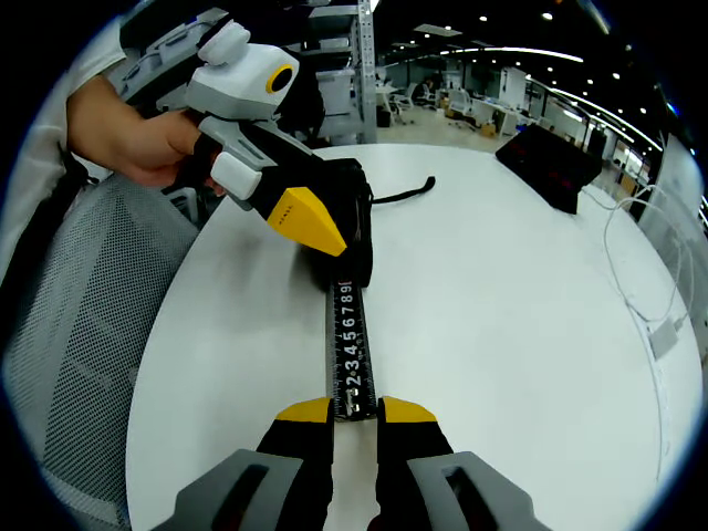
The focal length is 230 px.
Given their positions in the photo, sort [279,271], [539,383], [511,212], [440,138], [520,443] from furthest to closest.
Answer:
1. [440,138]
2. [511,212]
3. [279,271]
4. [539,383]
5. [520,443]

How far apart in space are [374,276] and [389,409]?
125 mm

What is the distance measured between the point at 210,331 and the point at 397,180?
0.30m

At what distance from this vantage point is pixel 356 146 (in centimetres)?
43.8

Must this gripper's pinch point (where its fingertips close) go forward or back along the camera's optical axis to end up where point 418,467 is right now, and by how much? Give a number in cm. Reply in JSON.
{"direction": "back", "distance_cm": 7.6}

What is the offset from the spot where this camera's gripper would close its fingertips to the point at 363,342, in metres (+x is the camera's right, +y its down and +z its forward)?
(-0.001, -0.027, 0.003)

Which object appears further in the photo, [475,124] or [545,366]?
[475,124]

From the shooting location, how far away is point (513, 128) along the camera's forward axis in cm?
288.8

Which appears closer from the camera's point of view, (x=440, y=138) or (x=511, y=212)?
(x=511, y=212)

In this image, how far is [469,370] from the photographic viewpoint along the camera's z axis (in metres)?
0.14

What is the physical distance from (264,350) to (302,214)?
10.1cm

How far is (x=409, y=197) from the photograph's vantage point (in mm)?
272

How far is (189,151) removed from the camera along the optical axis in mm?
121

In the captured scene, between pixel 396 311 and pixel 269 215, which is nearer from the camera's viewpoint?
pixel 269 215

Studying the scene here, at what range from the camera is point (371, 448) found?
0.368 feet

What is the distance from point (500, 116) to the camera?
2.84m

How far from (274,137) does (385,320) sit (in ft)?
0.58

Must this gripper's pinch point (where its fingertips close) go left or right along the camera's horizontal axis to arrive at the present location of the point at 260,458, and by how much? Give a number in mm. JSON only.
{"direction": "left", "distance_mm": 33}

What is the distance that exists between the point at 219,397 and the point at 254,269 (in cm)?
12.5

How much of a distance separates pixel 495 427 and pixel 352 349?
11.0 centimetres

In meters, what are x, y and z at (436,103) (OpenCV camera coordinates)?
(1.695, -3.821, 3.758)

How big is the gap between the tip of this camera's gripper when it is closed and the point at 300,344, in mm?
59

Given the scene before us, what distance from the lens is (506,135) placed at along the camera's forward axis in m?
2.99

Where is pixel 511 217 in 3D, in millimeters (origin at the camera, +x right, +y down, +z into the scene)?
(206, -85, 256)

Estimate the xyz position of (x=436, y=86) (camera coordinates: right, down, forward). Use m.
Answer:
(1.739, -4.288, 3.621)

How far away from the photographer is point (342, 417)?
10.4cm

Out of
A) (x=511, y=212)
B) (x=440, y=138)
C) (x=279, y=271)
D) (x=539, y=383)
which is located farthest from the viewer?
(x=440, y=138)
